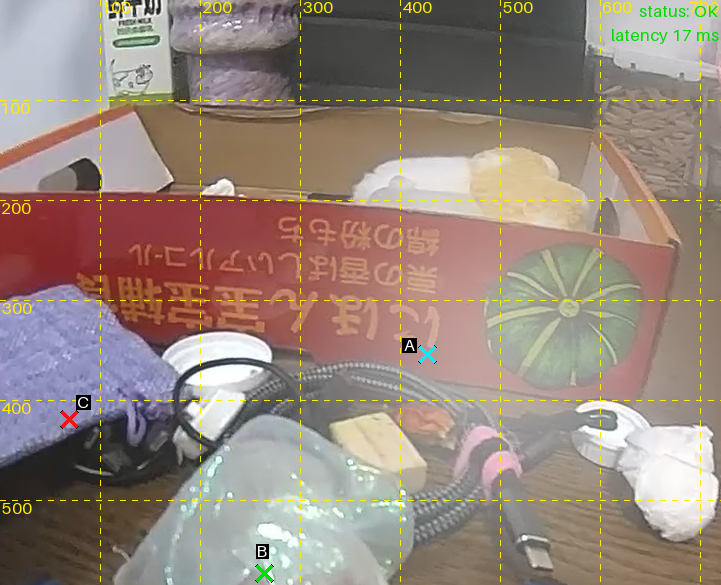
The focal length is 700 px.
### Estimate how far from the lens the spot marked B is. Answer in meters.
about 0.120 meters

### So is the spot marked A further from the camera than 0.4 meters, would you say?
no

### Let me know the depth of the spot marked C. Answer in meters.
about 0.196 meters

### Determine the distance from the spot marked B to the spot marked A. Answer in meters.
about 0.158 meters

